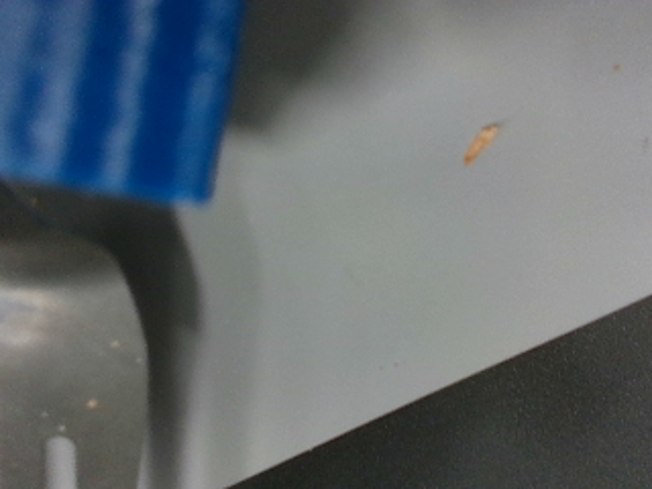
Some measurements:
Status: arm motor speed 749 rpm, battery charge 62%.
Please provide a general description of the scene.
The photo is a slightly blurry close-up of a pale grey surface with a few small specks and an orange-brown fragment on it. A bright blue ridged object occupies the upper left corner, with a shiny, rounded grey object below it. A dark surface fills the lower right corner.

Give me the depth of the small orange crumb at [481, 141].
About 3.4 in.

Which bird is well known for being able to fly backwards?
The hummingbird

Is it the case that pixel [363, 398] lies farther from the camera than pixel [538, 164]? Return a boolean.
true

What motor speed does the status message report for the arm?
The status message reports an arm motor speed of 749 rpm.

ok so pixel [357, 402] and pixel [367, 129], which one is further away from the camera in this shot
It's pixel [357, 402].

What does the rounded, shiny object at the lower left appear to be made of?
The rounded, shiny object appears to be made of metal.

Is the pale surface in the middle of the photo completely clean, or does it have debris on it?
The pale surface is not completely clean, as it has a few small bits of debris on it.

